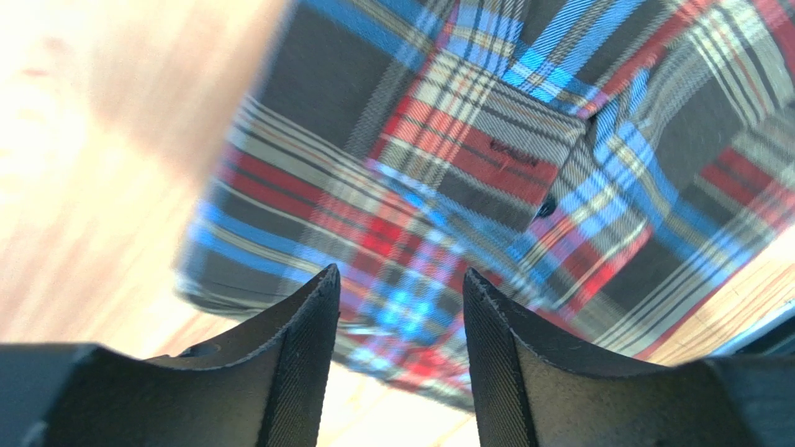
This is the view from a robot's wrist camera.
Q1. I need to line up with the dark button at (548, 207). How far sideways? [mm] Use signs: + is right.
A1. 74

Q2. You're trying to reach the plaid cloth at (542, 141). Move left or right?
A2. right

Q3. Approach-axis distance from fingertips to the dark button at (548, 207), please. [mm]
A3. 59

Q4. Question for the scene: gripper goes 50 mm ahead in its facing direction — is the plaid cloth still beyond it? Write 1 for yes and 0 for no.
A4. 1

